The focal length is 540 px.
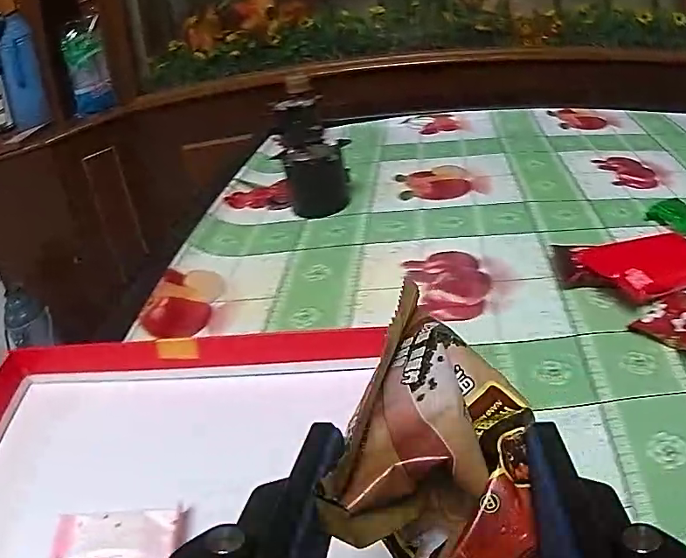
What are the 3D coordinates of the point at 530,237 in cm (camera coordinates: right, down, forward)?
(15.0, -3.4, 41.6)

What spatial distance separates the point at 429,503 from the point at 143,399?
23.9cm

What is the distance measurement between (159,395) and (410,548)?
23.0 cm

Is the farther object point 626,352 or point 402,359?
point 626,352

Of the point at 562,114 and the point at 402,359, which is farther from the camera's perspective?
the point at 562,114

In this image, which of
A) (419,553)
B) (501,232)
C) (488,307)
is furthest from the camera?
(501,232)

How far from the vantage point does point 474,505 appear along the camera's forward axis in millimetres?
101

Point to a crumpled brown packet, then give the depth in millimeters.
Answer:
(450, 468), 105 millimeters

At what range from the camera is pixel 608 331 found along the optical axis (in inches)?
11.91

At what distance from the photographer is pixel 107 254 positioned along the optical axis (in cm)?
150.4

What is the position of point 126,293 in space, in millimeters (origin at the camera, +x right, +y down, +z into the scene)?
(-180, 11, 421)

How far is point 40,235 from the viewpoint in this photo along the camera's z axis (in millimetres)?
1441

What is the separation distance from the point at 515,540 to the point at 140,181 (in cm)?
157.6

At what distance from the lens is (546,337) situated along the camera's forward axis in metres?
0.311

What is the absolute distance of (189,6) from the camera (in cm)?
132.3

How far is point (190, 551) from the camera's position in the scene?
0.250ft

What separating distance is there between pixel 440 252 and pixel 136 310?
0.780 feet

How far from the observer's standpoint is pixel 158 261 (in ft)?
1.472
